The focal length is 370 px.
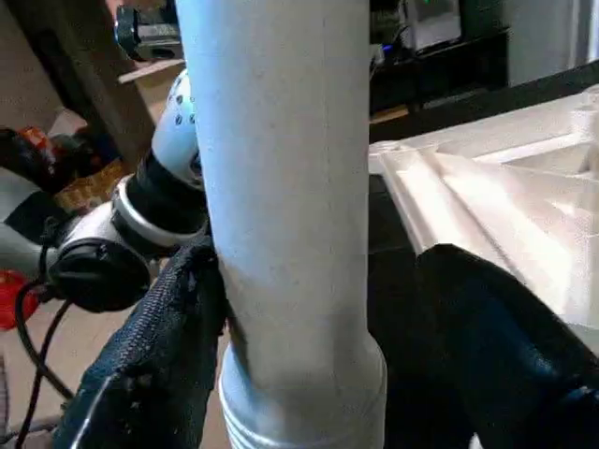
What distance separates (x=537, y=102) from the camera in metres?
0.677

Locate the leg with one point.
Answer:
(281,188)

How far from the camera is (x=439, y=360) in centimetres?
26.4

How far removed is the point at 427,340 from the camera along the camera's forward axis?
0.283 m

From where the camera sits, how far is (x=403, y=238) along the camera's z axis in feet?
1.352

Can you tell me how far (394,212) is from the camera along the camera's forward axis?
0.464 m
